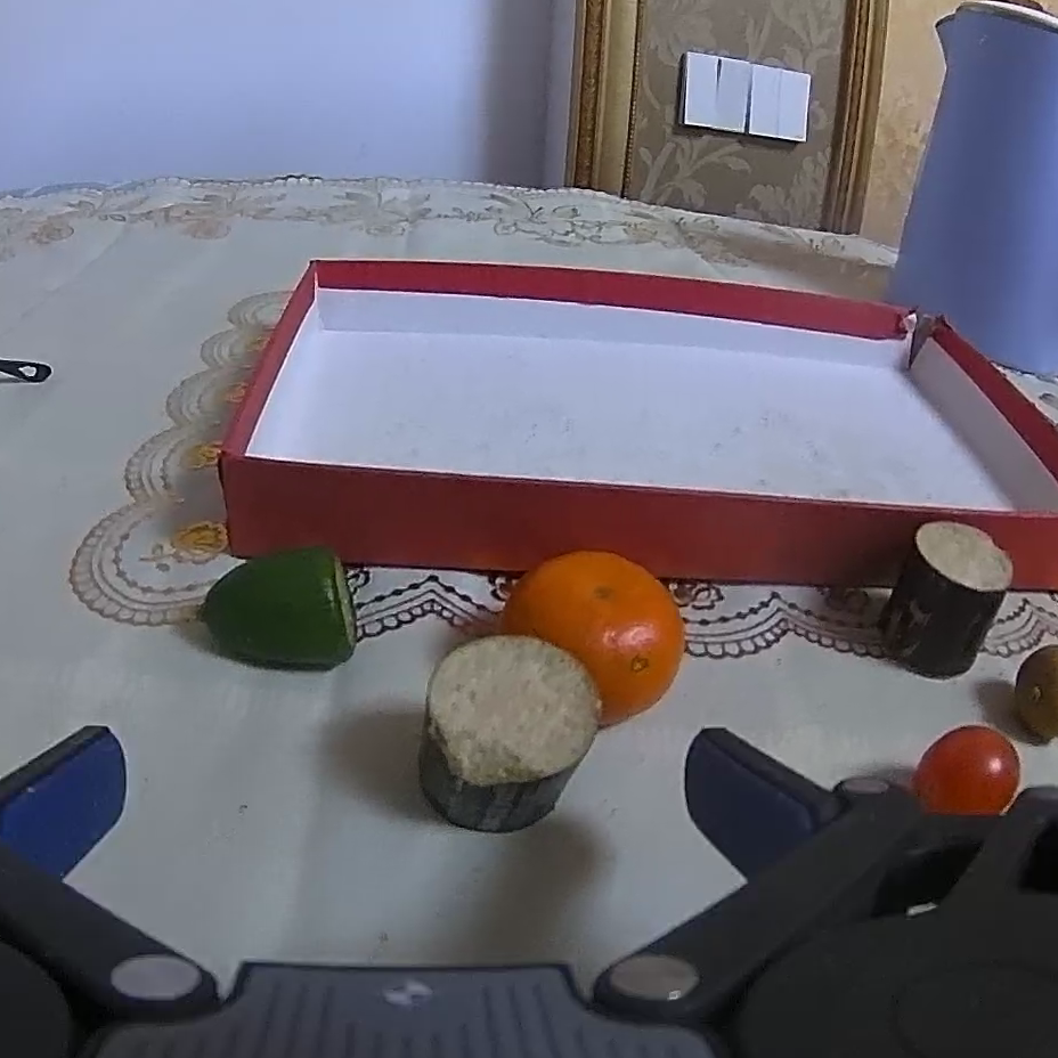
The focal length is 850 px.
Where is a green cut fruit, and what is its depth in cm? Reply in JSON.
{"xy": [279, 607], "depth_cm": 20.4}
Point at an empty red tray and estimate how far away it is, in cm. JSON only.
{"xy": [659, 538], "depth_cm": 23.4}
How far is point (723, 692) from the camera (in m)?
0.21
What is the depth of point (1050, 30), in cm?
32.9
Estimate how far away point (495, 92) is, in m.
0.92
